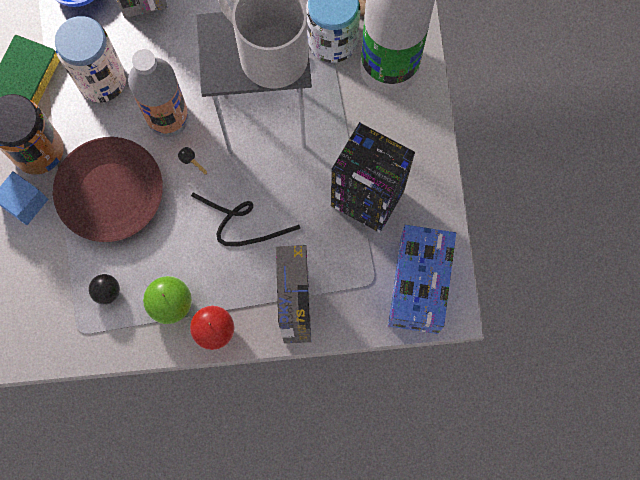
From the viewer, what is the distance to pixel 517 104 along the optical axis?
2.440 m

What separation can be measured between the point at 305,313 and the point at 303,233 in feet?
0.764

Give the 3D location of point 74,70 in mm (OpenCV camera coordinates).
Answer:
(-336, -232, 1338)

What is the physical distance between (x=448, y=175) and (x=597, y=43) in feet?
4.064

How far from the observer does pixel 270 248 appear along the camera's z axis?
139.9 cm

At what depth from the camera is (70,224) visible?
1.387 m

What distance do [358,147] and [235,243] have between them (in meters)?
0.256

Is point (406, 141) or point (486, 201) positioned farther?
point (486, 201)

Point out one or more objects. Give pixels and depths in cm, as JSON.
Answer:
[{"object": "box", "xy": [370, 177], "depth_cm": 123.9}]

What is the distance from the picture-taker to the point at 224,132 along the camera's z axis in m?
1.344

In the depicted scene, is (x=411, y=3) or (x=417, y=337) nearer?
(x=411, y=3)

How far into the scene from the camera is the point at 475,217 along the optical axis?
2.370 m

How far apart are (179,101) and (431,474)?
3.984 feet

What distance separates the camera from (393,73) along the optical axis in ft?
4.536

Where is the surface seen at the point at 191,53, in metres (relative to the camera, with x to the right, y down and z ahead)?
(-0.194, -0.281, 1.472)

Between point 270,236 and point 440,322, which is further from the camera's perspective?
point 270,236

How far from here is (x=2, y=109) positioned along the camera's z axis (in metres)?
1.312

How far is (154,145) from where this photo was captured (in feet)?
4.715
